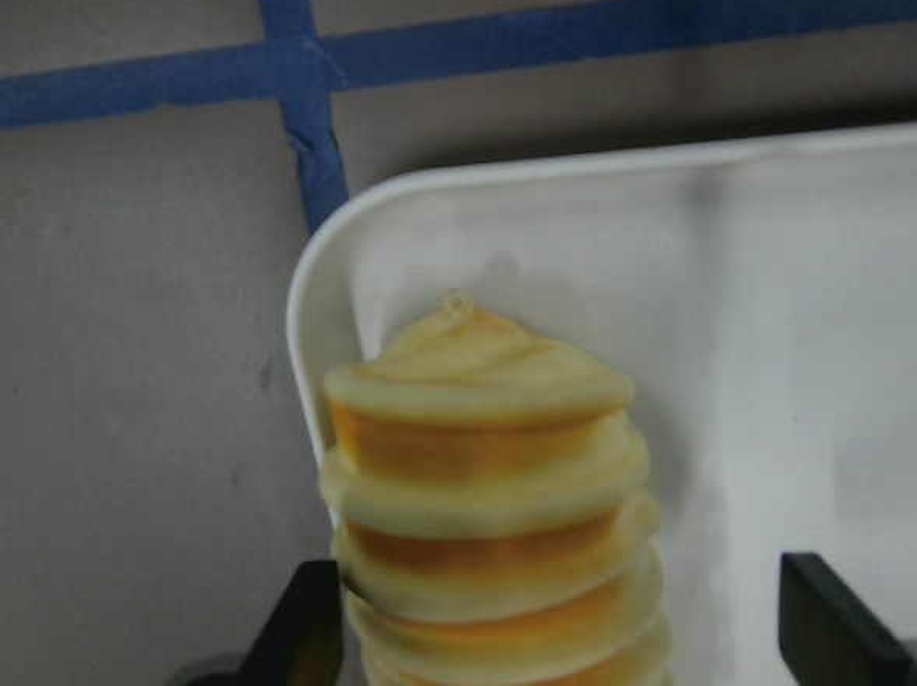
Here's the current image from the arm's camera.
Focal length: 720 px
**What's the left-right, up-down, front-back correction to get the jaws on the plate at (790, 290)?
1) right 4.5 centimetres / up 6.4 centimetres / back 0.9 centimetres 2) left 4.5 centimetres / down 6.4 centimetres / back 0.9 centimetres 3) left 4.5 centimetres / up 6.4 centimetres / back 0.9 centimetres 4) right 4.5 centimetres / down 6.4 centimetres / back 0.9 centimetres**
1)

